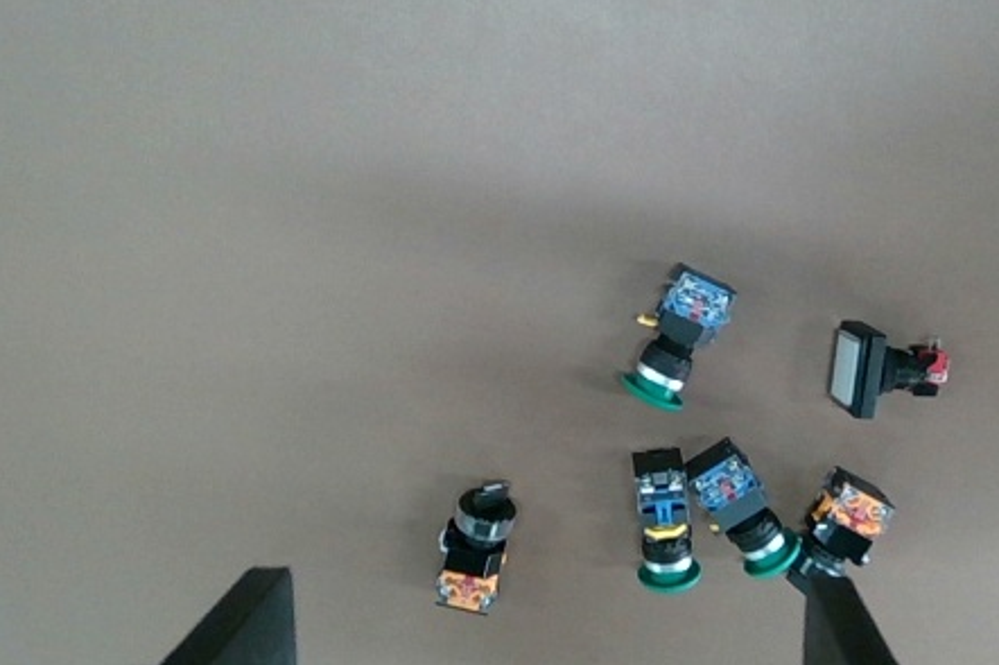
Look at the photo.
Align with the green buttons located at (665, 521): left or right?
right
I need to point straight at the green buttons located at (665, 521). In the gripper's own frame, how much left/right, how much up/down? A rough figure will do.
0.04 m right, 0.12 m down.
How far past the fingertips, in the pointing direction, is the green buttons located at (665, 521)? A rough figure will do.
0.32 m forward.
